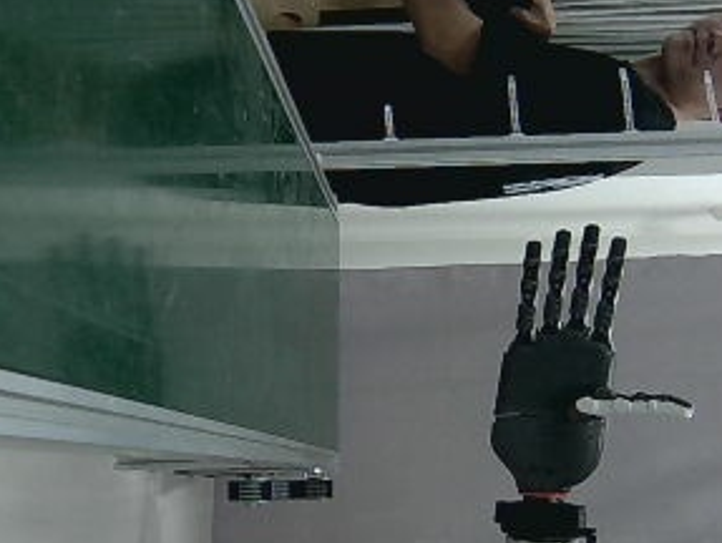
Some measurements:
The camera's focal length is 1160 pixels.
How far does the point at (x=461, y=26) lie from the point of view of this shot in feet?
6.1 ft
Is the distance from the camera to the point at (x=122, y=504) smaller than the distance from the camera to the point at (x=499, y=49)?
yes
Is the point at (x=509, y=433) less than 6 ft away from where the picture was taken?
yes
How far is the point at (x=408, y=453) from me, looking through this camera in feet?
5.2 ft
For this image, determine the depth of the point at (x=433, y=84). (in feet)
6.1 ft
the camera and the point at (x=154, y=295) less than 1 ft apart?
no
